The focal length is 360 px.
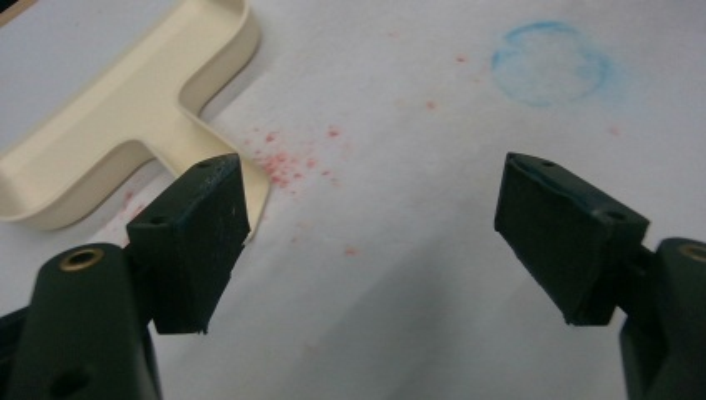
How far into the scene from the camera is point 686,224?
0.382ft

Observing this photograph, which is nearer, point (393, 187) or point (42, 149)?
point (393, 187)

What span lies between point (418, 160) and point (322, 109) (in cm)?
5.7

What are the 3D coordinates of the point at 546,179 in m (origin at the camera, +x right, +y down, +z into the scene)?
(0.047, -0.005, 0.087)

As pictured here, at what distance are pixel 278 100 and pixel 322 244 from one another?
0.278ft

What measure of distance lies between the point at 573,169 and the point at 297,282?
112mm

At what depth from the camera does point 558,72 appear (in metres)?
0.153

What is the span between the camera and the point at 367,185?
0.498ft

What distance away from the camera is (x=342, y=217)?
0.148 m

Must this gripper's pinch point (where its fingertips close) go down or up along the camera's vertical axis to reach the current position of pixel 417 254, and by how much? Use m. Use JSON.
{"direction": "down", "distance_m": 0.024}

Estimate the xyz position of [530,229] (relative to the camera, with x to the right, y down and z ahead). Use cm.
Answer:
(4.6, 0.7, 9.3)

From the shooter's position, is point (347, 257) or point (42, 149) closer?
point (347, 257)

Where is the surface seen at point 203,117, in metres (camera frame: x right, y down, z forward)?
(-0.081, -0.045, 0.196)

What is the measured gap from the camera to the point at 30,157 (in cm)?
21.8

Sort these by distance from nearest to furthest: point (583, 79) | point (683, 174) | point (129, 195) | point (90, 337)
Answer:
point (90, 337) → point (683, 174) → point (583, 79) → point (129, 195)

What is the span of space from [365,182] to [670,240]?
0.332ft

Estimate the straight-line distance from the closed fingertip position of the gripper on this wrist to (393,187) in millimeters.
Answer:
43

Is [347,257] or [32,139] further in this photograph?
[32,139]

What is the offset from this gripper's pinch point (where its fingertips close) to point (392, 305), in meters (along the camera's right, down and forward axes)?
(0.009, 0.042, 0.020)

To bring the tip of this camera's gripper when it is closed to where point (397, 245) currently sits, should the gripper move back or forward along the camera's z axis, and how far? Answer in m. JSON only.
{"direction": "forward", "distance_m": 0.030}

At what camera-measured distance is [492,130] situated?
0.488 feet

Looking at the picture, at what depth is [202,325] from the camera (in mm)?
81

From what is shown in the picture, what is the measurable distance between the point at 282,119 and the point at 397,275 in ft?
0.323

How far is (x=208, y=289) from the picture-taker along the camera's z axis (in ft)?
0.277

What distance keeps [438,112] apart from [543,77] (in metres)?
0.046

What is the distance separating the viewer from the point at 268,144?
176mm

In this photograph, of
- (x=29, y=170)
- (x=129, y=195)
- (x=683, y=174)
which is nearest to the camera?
(x=683, y=174)
